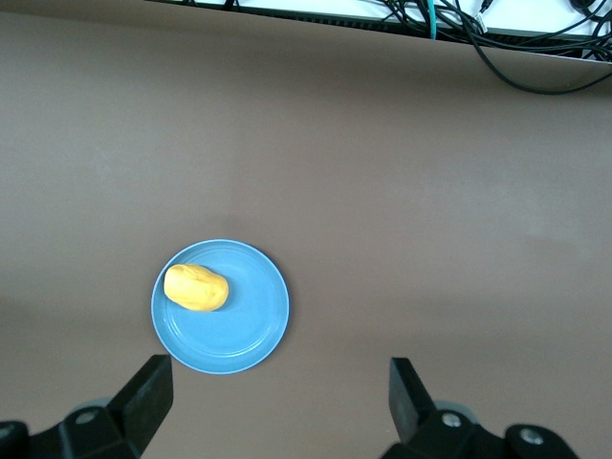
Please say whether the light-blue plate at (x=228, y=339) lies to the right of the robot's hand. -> No.
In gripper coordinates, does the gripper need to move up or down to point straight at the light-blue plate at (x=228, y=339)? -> Down.
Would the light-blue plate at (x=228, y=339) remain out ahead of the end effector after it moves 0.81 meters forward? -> No.
